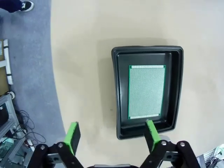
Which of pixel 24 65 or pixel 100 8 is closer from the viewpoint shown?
pixel 100 8

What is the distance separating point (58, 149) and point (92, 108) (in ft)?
0.567

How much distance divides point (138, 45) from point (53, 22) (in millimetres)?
171

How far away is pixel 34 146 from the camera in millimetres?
1354

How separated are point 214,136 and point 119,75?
1.522 feet

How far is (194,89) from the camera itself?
271mm

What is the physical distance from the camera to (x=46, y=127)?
1269 millimetres

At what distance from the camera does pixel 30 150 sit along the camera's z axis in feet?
4.468

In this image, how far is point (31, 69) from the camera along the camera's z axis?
3.470ft

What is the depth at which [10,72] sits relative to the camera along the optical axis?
1017mm

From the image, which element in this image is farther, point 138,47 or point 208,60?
point 208,60

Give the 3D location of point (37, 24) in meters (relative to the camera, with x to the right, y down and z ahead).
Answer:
(-0.693, -0.570, 0.934)

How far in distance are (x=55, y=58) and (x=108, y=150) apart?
0.261m

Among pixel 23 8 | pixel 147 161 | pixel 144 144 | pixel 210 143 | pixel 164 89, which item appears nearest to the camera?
pixel 147 161

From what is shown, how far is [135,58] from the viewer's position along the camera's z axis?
23.4 cm

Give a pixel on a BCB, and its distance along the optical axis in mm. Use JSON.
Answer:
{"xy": [146, 91], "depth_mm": 258}

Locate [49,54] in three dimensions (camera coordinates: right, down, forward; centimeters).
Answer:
(-57.9, -28.5, 103.6)

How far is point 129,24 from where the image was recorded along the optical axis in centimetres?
21.6
